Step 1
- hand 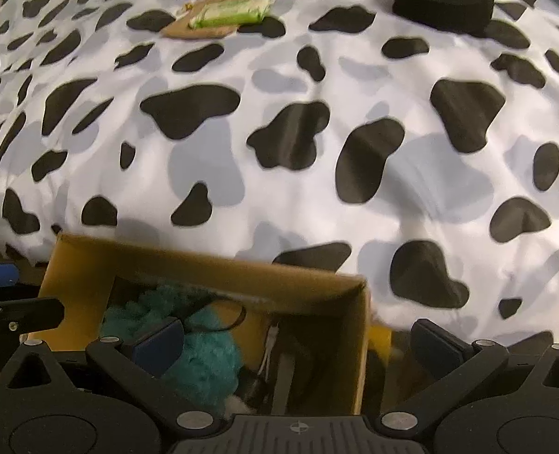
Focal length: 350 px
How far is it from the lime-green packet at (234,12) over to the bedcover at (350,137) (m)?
0.239
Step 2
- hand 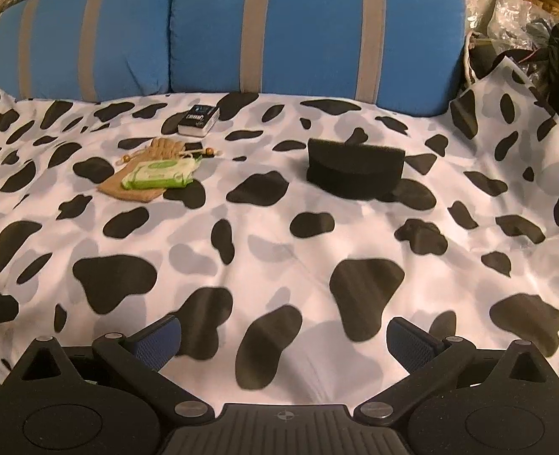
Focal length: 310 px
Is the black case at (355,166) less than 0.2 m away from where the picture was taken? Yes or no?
no
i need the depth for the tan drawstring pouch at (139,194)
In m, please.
0.383
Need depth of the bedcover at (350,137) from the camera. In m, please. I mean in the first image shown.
0.266
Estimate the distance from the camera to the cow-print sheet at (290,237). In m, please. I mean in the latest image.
0.339
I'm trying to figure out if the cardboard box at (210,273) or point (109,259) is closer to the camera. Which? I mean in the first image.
cardboard box at (210,273)
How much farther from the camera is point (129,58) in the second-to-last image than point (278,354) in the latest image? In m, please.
0.134
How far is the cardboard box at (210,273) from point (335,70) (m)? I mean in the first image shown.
0.217
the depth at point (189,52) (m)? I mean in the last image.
0.553
